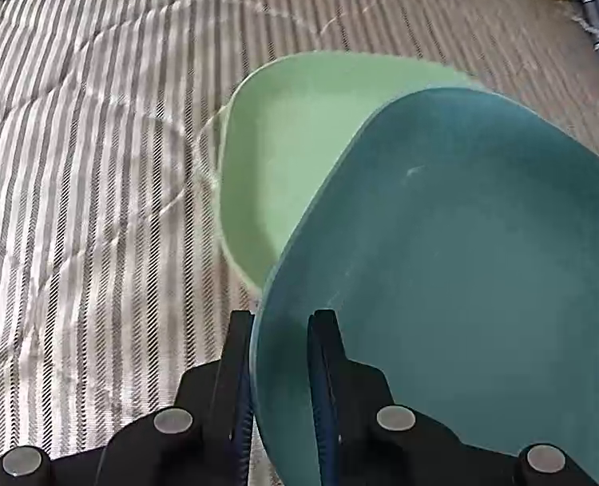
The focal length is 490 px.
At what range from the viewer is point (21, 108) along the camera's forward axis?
243 millimetres

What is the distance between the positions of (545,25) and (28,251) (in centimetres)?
38.4

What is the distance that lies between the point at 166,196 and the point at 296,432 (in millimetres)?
144

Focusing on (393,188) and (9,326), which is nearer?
(393,188)

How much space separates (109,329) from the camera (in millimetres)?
199

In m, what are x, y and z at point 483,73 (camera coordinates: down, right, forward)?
(-0.106, 0.120, 0.287)

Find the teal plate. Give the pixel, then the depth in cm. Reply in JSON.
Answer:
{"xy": [488, 278], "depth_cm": 15.6}

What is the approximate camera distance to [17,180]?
0.734 feet

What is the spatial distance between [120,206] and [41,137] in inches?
2.62

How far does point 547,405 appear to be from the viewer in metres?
0.147

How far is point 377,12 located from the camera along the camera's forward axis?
0.987ft

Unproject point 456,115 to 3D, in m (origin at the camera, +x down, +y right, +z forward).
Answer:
(-0.042, 0.053, 0.156)

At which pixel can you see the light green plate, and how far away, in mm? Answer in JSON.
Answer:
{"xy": [288, 142], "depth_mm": 233}

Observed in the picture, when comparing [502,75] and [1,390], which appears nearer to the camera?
[1,390]

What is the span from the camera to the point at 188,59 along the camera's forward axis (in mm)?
268

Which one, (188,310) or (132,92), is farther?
(132,92)

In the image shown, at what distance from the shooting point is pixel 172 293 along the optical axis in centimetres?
21.0

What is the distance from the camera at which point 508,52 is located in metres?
0.302

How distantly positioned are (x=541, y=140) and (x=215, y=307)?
0.485 ft
